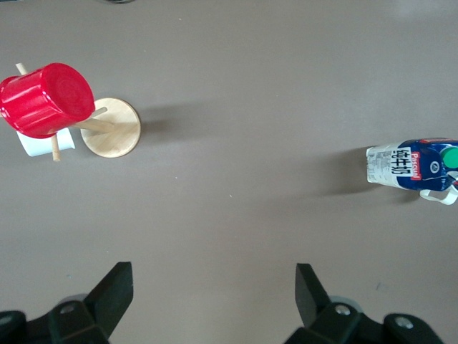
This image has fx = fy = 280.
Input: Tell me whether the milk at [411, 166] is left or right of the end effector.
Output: right
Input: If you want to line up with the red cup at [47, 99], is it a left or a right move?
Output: left
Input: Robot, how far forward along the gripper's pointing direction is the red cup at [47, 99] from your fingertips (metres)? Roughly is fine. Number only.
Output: 0.14
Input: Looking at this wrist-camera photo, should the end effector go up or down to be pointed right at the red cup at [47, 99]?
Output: up
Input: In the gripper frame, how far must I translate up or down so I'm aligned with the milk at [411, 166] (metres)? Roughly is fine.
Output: 0.05 up
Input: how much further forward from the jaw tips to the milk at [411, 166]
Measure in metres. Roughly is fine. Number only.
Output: 0.30
